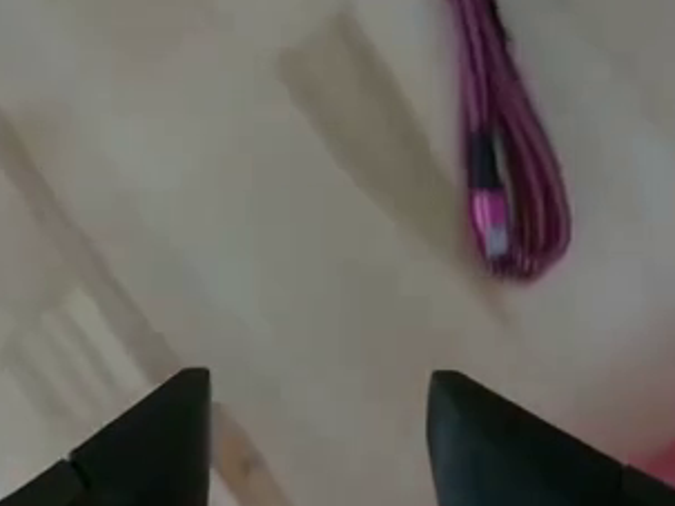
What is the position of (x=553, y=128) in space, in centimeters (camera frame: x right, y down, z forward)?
(6.7, -3.9, 23.8)

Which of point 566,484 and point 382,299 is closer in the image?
point 566,484

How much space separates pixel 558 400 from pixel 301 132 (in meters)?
0.118

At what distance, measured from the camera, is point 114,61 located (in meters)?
0.242

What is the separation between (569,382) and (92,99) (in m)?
0.182

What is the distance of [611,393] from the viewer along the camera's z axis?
233mm

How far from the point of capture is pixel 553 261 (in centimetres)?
22.3

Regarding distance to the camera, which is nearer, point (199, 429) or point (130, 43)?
point (199, 429)

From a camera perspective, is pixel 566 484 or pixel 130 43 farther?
pixel 130 43

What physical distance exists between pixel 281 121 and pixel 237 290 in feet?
0.189

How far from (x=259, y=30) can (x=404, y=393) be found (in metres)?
0.128

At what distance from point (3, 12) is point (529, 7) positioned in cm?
17.6

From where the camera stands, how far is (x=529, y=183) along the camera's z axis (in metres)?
0.224

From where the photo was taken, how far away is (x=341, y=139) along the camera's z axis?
0.239 metres

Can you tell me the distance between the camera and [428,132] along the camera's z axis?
9.39 inches

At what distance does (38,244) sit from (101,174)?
3.2cm

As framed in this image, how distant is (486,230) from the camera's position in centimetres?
22.0

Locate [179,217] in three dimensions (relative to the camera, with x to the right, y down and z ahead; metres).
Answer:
(-0.053, -0.012, 0.239)

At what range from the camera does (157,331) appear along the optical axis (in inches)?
9.34

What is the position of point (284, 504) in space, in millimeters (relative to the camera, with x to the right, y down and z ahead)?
(-18, 83, 233)

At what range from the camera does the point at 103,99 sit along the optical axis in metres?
0.242
